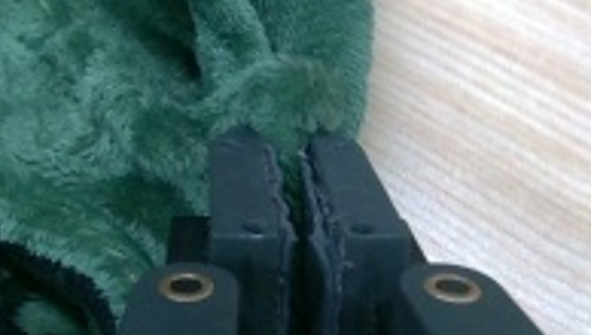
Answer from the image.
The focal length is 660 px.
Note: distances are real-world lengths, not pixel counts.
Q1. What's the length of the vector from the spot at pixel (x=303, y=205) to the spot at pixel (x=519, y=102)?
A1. 80 millimetres.

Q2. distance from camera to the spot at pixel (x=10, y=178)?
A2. 92 millimetres.

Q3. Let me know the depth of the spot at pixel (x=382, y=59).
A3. 160 millimetres.

